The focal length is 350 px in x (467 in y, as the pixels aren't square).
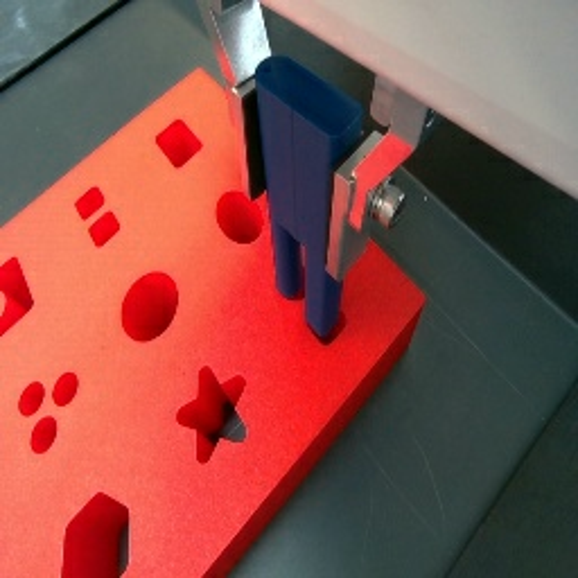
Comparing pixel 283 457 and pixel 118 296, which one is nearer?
pixel 283 457

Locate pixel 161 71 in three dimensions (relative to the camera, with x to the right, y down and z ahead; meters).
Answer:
(-0.131, -0.177, 0.378)

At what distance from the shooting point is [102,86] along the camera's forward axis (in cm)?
38.1

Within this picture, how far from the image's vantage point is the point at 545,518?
0.580 feet

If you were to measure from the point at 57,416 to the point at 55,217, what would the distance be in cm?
11.2

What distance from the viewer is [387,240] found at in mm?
264

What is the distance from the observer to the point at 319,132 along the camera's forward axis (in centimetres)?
10.8

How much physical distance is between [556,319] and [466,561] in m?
0.133

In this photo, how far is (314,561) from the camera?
19.4 centimetres

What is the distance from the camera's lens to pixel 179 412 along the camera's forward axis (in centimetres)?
18.5

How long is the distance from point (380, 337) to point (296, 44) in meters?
0.255

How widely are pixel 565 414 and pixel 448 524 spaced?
8.1 centimetres

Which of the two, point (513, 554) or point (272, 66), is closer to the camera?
point (272, 66)

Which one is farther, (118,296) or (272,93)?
(118,296)

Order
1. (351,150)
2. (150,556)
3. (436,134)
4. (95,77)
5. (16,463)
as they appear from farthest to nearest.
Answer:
(95,77), (436,134), (16,463), (150,556), (351,150)

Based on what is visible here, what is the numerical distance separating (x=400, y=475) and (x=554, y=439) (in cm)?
8.3

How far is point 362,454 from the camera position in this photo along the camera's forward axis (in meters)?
0.211

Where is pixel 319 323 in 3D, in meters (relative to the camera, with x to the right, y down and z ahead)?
(0.018, 0.013, 0.174)

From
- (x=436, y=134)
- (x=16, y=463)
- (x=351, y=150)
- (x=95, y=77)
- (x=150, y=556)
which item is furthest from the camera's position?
(x=95, y=77)

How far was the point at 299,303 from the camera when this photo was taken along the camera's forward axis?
19.8 cm

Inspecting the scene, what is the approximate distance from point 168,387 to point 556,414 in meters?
0.219

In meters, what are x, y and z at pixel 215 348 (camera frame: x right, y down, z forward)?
(-0.037, 0.025, 0.194)

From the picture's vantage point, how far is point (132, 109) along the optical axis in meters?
0.360
